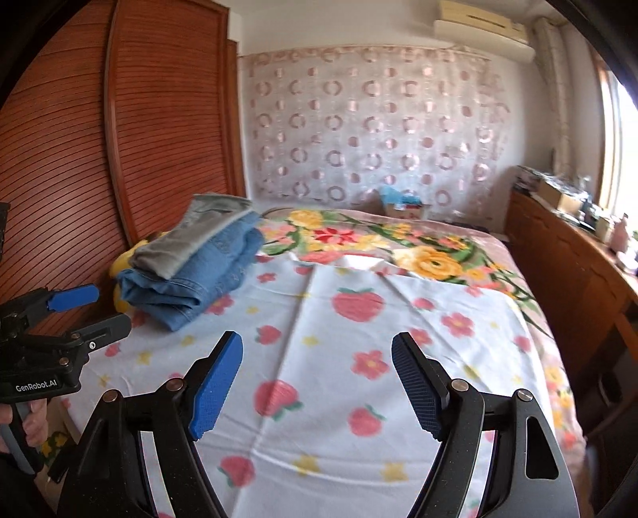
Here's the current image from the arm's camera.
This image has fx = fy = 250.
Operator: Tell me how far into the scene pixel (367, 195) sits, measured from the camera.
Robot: Pixel (367, 195) sits about 201.0cm away.
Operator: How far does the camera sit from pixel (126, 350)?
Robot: Estimated at 30.9cm.
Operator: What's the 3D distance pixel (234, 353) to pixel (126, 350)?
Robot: Straight line: 33.9cm.
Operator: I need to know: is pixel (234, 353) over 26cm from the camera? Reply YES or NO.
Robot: NO.
